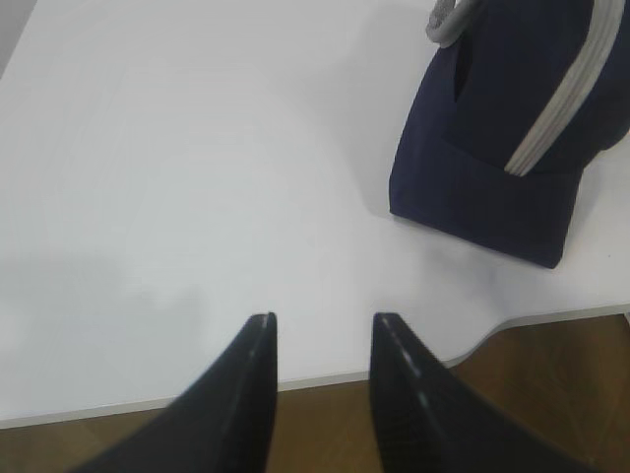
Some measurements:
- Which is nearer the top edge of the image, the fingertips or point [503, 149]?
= point [503, 149]
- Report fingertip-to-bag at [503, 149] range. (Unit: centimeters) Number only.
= 22
